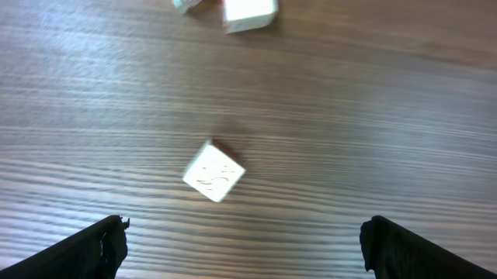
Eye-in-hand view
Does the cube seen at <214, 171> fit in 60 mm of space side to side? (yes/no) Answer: Yes.
